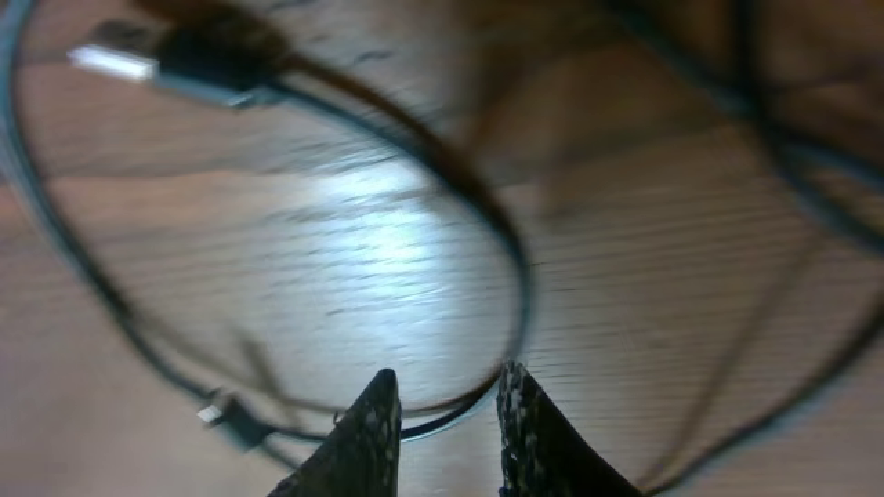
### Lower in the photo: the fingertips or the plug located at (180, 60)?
the fingertips

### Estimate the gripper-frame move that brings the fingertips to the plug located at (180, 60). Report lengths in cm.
left by 5.7, up by 6.8 and forward by 3.4

